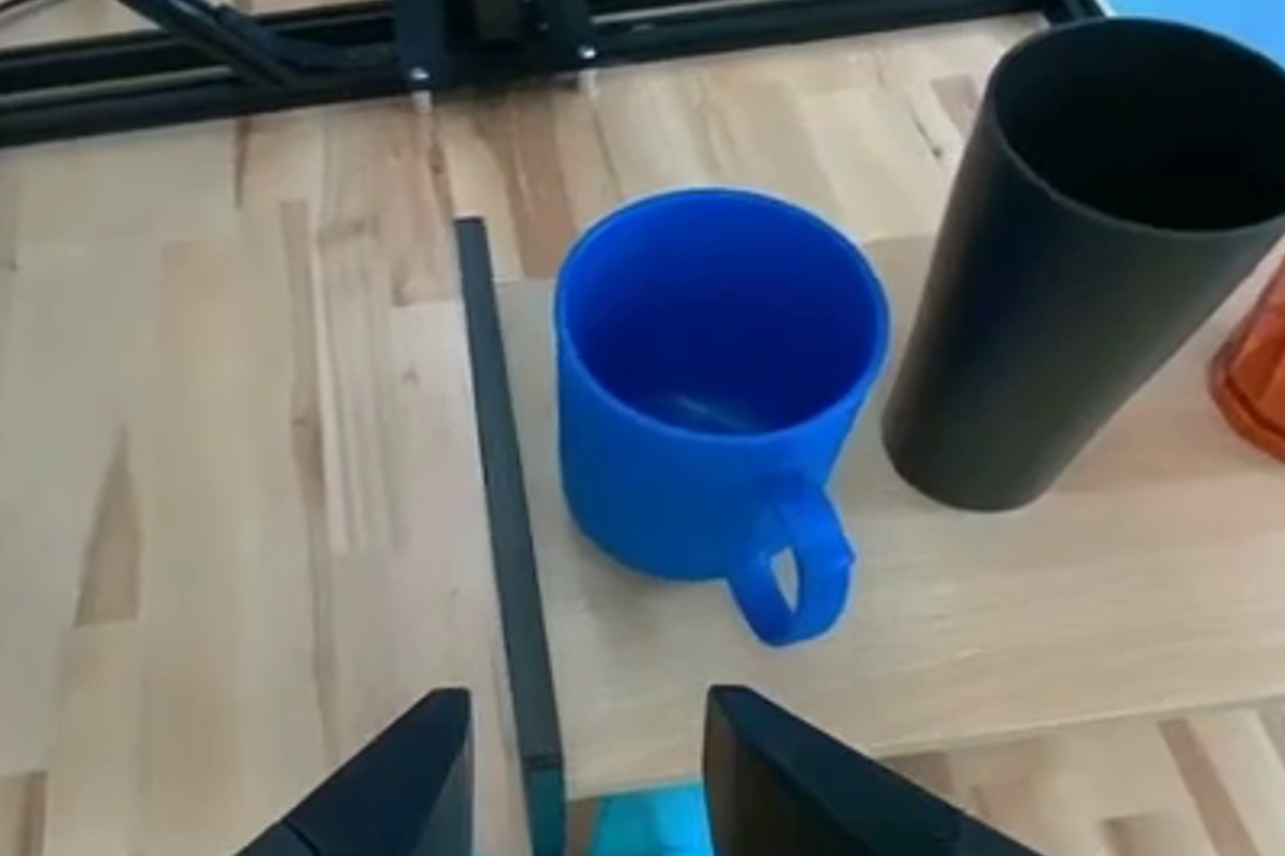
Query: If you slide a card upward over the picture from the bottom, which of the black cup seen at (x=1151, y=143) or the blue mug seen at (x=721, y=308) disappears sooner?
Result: The blue mug
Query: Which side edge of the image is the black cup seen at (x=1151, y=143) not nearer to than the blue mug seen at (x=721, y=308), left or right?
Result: Left
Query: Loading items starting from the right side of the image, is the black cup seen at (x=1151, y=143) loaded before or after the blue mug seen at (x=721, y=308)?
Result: Before
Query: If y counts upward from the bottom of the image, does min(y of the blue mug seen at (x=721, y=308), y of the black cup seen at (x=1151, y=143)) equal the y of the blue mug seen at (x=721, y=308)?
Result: Yes
